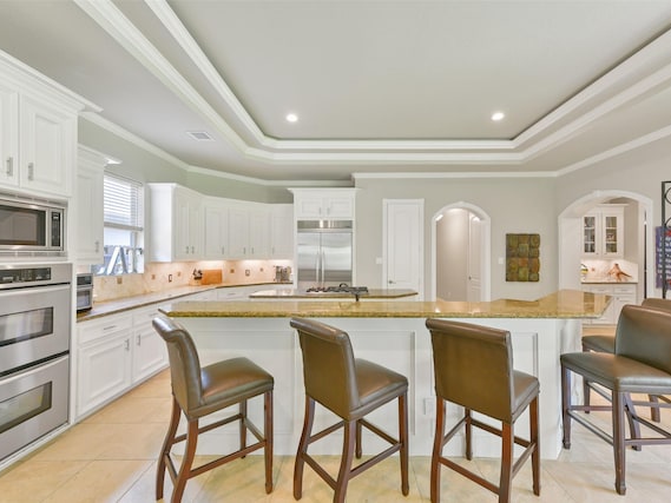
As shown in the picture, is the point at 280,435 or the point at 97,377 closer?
the point at 280,435

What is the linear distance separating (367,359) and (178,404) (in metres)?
1.17

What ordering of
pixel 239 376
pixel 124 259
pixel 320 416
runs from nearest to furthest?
1. pixel 239 376
2. pixel 320 416
3. pixel 124 259

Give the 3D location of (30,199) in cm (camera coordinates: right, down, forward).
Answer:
(-212, -36, 231)

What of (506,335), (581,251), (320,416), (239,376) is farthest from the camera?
(581,251)

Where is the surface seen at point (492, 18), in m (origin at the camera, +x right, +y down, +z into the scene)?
(1.12, -1.65, 2.19)

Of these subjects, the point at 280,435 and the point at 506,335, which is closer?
the point at 506,335

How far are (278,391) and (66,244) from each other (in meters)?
2.01

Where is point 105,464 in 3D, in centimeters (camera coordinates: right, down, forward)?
(-156, 146, 224)

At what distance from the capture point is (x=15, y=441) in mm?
2185

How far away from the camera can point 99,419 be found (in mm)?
2814

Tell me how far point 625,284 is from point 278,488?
669 centimetres

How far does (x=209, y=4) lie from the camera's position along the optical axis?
7.07 ft

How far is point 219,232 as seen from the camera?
17.9 feet

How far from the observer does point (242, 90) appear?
328 cm

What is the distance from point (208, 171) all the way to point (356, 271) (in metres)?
3.10

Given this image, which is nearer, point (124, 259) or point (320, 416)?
point (320, 416)

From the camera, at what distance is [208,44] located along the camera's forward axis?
2.56 metres

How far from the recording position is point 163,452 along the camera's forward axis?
1.86m

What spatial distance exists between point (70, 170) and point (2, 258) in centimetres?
81

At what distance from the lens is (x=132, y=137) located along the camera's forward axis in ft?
13.1

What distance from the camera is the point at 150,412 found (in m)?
2.93

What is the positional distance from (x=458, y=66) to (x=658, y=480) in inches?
132
